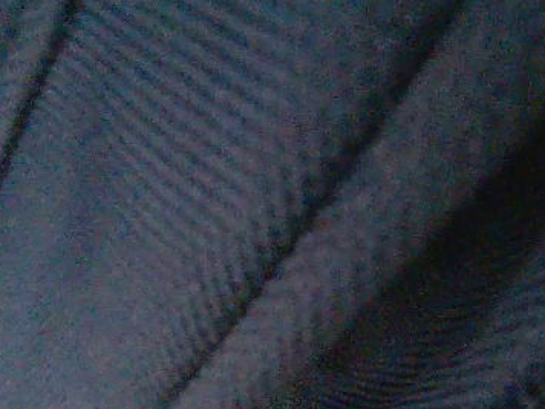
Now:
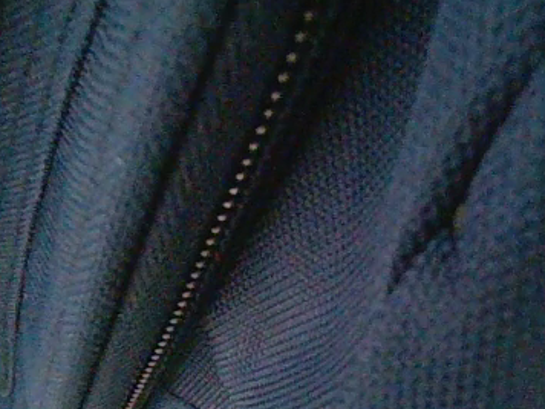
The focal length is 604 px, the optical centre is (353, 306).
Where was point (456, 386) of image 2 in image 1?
moved
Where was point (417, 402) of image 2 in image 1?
moved
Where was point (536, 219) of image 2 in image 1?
moved
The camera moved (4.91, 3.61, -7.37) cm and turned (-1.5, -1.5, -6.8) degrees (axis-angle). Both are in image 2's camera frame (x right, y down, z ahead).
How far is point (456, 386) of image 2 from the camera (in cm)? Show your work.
Same point in image 1: it moved, so can't triangulate
Estimated depth ≈ 5.4 cm
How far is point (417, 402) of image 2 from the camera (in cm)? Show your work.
Same point in image 1: it moved, so can't triangulate
Estimated depth ≈ 5.5 cm
